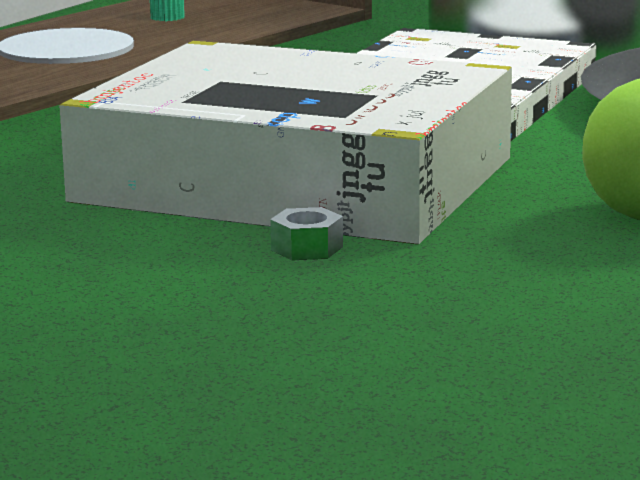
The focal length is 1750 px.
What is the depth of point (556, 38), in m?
1.256
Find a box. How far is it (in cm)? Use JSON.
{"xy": [290, 137], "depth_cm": 90.9}
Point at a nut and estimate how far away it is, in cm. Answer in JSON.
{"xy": [306, 233], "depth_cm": 87.7}
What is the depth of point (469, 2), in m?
1.278
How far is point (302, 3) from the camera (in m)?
1.439
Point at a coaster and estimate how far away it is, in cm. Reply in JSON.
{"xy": [66, 45], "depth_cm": 128.7}
